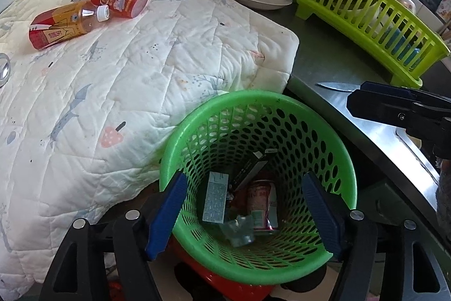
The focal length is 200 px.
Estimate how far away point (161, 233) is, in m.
0.07
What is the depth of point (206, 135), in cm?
31.3
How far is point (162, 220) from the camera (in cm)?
7.8
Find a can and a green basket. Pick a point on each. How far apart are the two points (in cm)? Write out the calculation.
Can: pixel (262, 197), depth ≈ 37.4 cm
Green basket: pixel (235, 124), depth ≈ 34.8 cm
Gap in the image plane ≈ 15.3 cm
Depth gap = 37.4 - 34.8 = 2.6 cm
Straight-line distance = sqrt(gap in the image plane^2 + depth gap^2) = sqrt(15.3^2 + 2.6^2) = 15.5 cm
